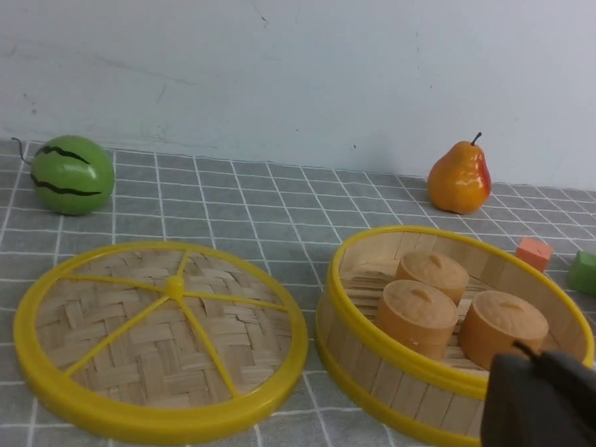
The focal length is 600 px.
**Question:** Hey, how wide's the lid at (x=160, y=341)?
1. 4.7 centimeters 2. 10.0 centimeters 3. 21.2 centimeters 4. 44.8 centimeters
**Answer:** 3.

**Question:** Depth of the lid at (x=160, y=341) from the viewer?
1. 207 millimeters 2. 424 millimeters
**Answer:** 2.

